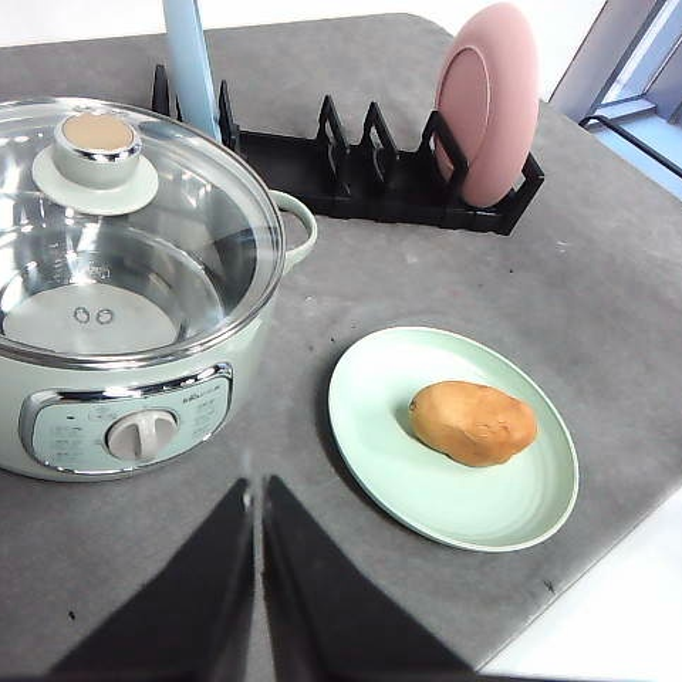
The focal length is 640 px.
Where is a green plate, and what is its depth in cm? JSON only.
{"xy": [502, 507], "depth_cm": 48.6}
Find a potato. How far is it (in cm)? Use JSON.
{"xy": [465, 419], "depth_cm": 47.9}
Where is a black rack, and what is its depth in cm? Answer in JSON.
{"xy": [377, 181], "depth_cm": 69.6}
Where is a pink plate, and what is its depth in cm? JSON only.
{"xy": [486, 98], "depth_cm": 62.2}
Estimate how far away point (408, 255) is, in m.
0.68
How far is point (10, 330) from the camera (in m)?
0.47
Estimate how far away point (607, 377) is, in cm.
61.8
